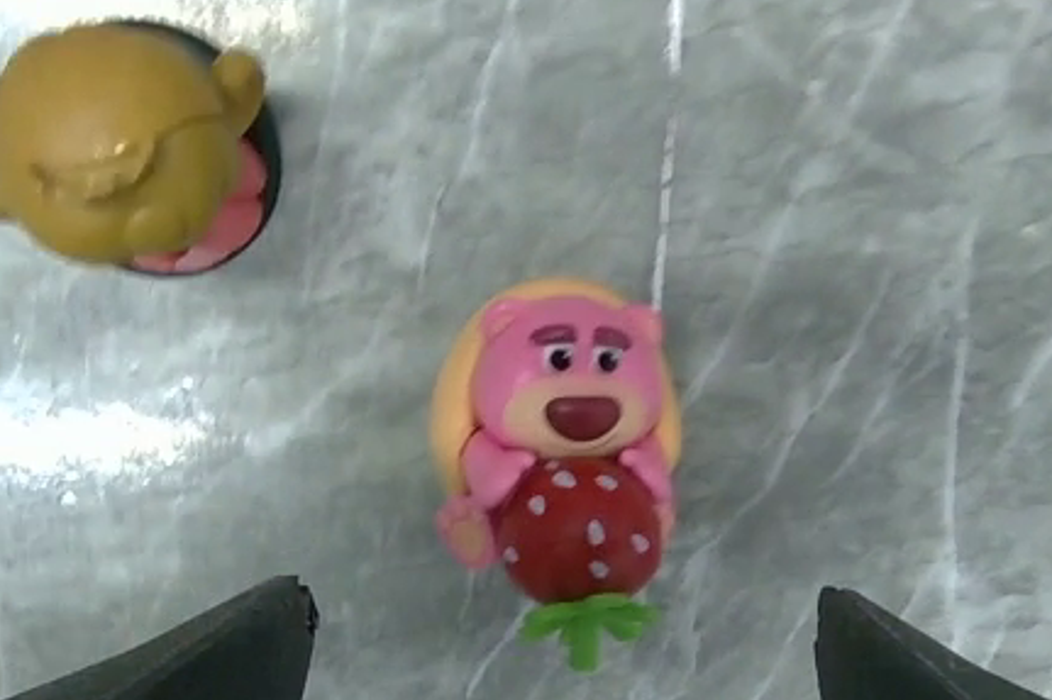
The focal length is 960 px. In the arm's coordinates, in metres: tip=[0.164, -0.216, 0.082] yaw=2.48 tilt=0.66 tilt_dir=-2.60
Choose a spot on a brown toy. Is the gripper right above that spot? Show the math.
Brown toy: pixel (128, 142)
Spot straight below the gripper: (531, 556)
Error right in the picture ≈ -0.057 m
Error up in the picture ≈ 0.068 m
Picture right, in the arm's axes = (cos(yaw), sin(yaw)) = (cos(2.48), sin(2.48)) = (-0.789, 0.614)
Picture up, in the arm's axes = (-sin(yaw), cos(yaw)) = (-0.614, -0.789)
Move = error right × picture right + error up × picture up = -0.057 × (-0.789, 0.614) + 0.068 × (-0.614, -0.789) = (0.003, -0.089) m
Target = tip + move = (0.164, -0.216) + (0.003, -0.089) = (0.167, -0.305) m
Distance to move = √(0.003² + (-0.089)²) = 0.089 m
Lined up (within 0.02 m)? 0.089 ≥ 0.02, so no
